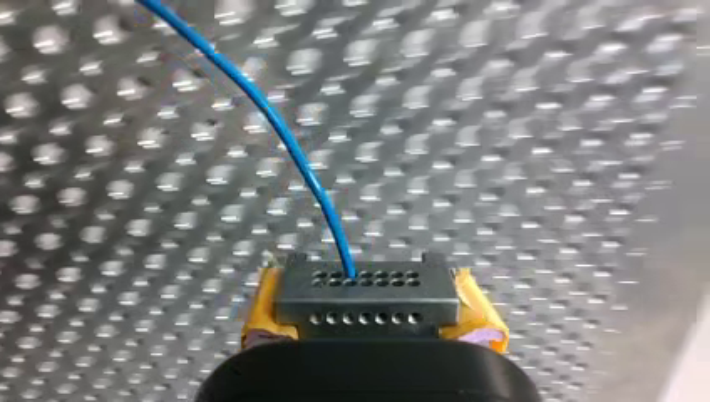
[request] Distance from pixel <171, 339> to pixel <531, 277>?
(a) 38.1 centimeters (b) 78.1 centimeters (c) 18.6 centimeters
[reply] c
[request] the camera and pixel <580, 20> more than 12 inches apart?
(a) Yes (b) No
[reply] b
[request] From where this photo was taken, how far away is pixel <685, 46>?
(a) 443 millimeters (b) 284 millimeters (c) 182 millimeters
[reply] c
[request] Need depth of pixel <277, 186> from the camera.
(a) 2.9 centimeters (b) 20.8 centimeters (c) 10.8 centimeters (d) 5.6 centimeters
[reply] b
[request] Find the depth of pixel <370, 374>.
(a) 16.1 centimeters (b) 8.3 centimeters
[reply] b
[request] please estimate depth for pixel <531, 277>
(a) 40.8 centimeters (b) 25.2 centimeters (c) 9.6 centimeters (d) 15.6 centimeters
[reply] b
